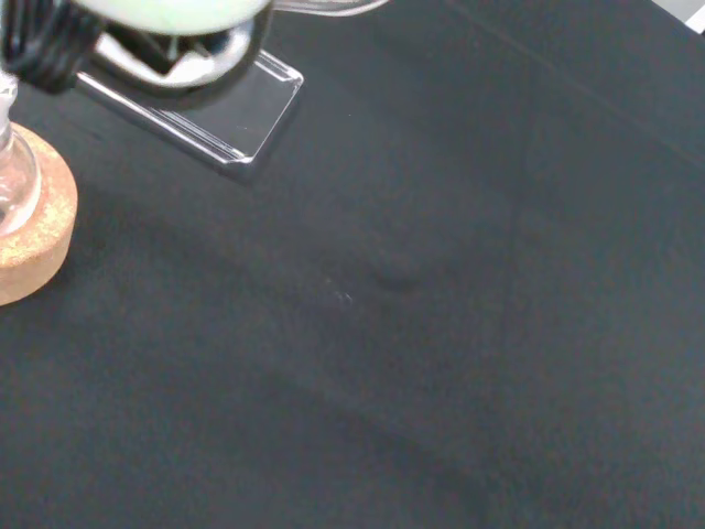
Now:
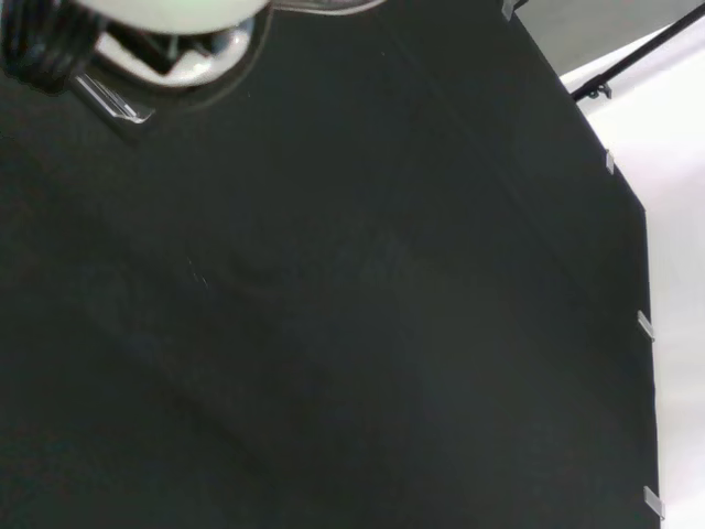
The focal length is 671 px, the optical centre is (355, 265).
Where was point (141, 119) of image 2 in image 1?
[249, 158]
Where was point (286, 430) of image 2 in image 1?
[478, 434]
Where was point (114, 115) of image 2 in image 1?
[224, 161]
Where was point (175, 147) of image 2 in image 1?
[288, 177]
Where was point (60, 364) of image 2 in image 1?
[225, 403]
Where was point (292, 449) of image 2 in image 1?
[490, 453]
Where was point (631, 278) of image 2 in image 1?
out of view
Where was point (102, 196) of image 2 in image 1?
[230, 237]
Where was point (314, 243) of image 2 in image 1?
[454, 237]
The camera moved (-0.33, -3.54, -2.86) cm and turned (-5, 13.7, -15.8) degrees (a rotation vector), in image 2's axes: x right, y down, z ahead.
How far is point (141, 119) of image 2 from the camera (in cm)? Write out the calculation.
Match in image 1: (249, 158)
Lens distortion: small
With the camera's turn undone = (249, 158) rotated by (5, -13.7, 15.8) degrees = (118, 38)
Disparity in y = 38 - 119 = -81 px
Pixels from centre = 38 - 265 = -227 px
Depth = (focal length * move down - pixels from centre * move ahead) / disparity = (671 * (-3.54) - (-227) * (-2.86)) / (-81) = (-2375.34 - 649.22) / (-81) = -3024.56 / (-81) = 37.3 cm
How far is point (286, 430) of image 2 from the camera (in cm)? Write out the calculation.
Match in image 1: (478, 434)
Lens distortion: small
With the camera's turn undone = (478, 434) rotated by (5, -13.7, 15.8) degrees = (276, 377)
Disparity in y = 377 - 430 = -53 px
Pixels from centre = 377 - 265 = 112 px
Depth = (focal length * move down - pixels from centre * move ahead) / disparity = (671 * (-3.54) - 112 * (-2.86)) / (-53) = (-2375.34 - (-320.32)) / (-53) = -2055.02 / (-53) = 38.8 cm
